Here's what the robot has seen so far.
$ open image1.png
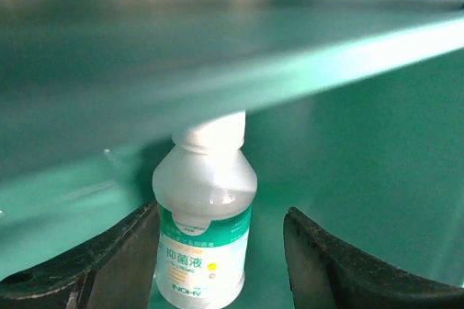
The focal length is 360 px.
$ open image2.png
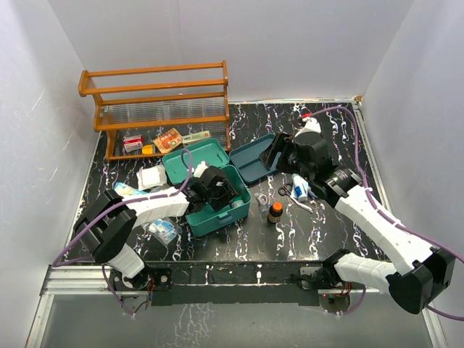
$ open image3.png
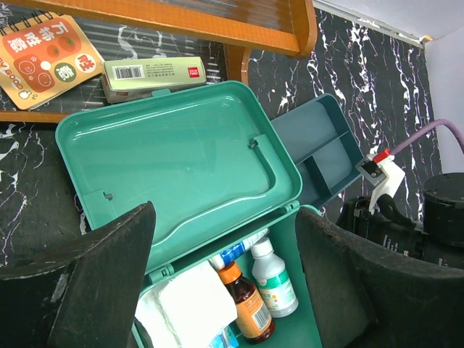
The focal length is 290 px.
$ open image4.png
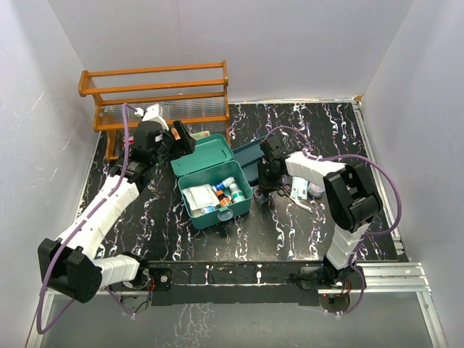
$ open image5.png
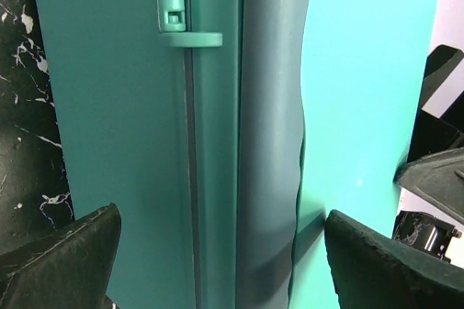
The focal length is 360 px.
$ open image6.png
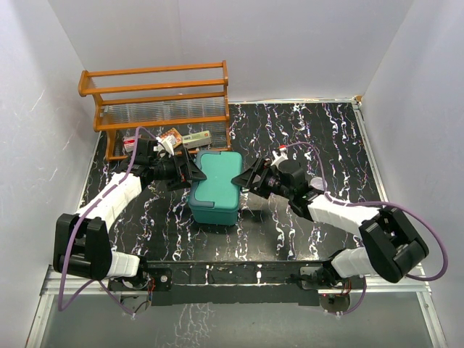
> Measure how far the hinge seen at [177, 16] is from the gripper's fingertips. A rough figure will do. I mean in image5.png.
0.08 m
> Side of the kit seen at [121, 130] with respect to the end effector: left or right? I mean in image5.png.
left
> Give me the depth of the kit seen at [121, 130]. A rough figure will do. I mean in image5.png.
0.14 m
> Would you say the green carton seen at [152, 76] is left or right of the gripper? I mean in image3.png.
left
